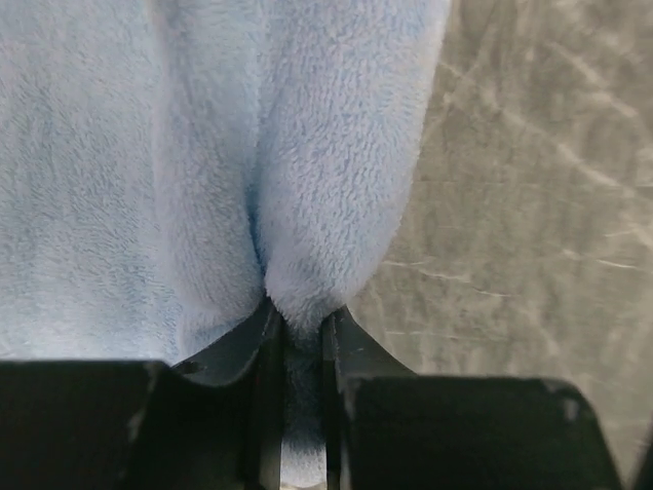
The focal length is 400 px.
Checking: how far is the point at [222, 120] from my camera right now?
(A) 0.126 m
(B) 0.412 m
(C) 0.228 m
A

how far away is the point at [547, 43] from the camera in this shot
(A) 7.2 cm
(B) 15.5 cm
B

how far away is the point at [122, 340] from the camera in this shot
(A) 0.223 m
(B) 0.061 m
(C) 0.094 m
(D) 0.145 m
D

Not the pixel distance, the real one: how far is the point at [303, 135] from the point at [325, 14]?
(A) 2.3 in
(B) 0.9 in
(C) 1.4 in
C

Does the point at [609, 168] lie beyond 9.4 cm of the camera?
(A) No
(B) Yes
B

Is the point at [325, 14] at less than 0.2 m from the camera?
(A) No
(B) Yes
B

